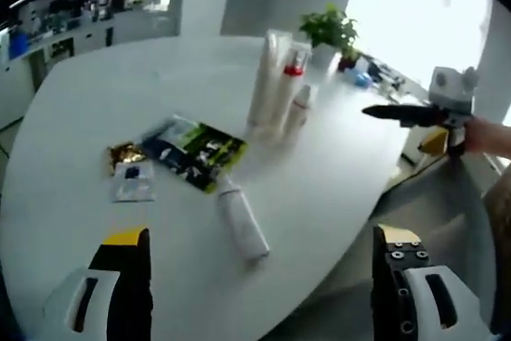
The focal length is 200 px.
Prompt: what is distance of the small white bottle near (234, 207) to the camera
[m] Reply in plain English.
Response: The camera sees the small white bottle near (234, 207) at a depth of 0.21 meters.

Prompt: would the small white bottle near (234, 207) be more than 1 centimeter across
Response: Yes.

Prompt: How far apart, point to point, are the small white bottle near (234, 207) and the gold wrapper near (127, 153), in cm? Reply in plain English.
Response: The segment joining the small white bottle near (234, 207) and the gold wrapper near (127, 153) has a length of 19 centimeters.

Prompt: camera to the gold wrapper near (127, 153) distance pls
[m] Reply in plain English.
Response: The estimated depth of the gold wrapper near (127, 153) from the camera is 0.26 meters.

